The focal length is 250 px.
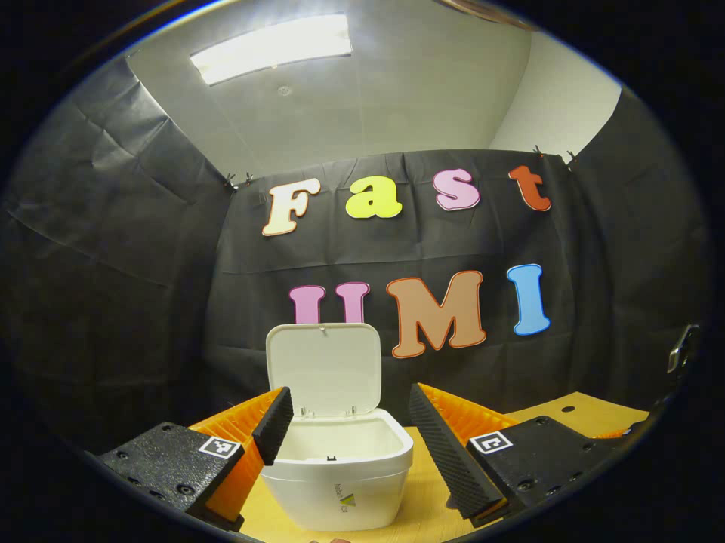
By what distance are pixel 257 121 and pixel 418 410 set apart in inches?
92.64

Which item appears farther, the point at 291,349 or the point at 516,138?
the point at 516,138

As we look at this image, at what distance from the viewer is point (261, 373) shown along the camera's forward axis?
2.538 ft

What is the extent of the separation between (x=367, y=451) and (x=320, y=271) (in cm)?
66.2

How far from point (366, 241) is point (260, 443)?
2.638 feet

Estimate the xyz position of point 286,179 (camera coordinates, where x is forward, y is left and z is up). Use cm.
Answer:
(103.1, 36.0, 50.5)

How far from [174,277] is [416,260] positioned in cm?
85.2

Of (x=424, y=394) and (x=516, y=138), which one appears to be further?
(x=516, y=138)

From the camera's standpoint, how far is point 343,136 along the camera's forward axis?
1.788 m

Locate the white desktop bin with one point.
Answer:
[339,471]

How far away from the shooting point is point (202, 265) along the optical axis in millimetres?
826

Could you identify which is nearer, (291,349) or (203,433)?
(203,433)

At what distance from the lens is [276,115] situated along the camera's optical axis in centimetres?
153.3

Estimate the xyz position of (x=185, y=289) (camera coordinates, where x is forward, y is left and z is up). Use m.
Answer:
(0.706, 0.654, -0.077)

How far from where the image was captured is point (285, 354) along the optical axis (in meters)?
0.337

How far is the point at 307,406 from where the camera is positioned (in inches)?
13.01

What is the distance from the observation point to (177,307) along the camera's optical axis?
25.46 inches

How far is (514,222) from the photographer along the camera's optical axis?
2.459 ft
